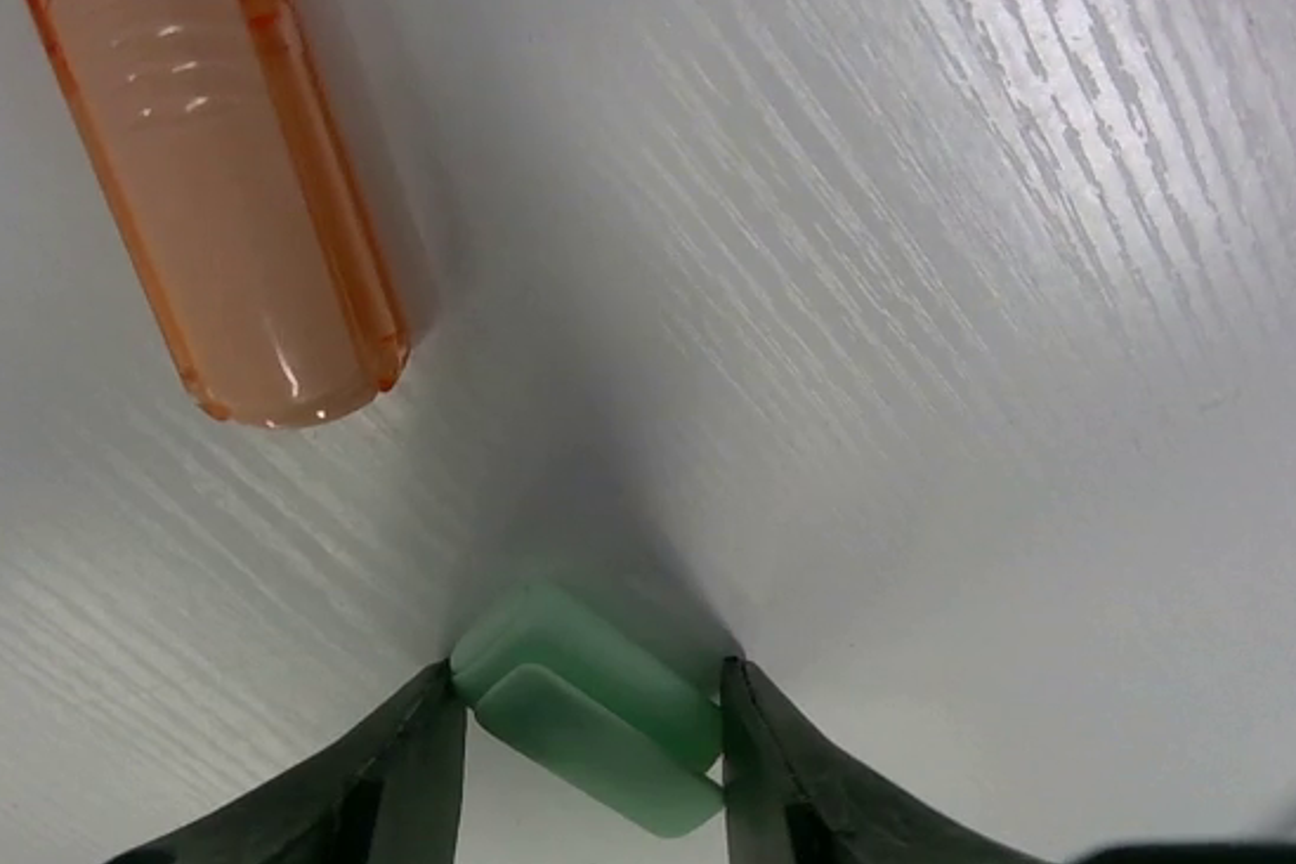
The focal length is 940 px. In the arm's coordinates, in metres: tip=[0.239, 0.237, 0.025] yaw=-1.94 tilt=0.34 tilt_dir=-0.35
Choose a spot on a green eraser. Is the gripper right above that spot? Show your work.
Green eraser: at (537, 711)
Where the gripper would land: (594, 679)
Error right in the image ≈ -0.008 m
Error up in the image ≈ 0.004 m
Image right, in the arm's axes = (cos(yaw), sin(yaw)) = (cos(-1.94), sin(-1.94)) = (-0.361, -0.933)
Image up, in the arm's axes = (-sin(yaw), cos(yaw)) = (0.933, -0.361)
Move = error right × image right + error up × image up = -0.008 × (-0.361, -0.933) + 0.004 × (0.933, -0.361) = (0.007, 0.006) m
New position = tip + move = (0.239, 0.237) + (0.007, 0.006) = (0.246, 0.243) m
Length of the move = √(0.007² + 0.006²) = 0.009 m
Lined up (within 0.02 m)? 0.009 < 0.02, so yes
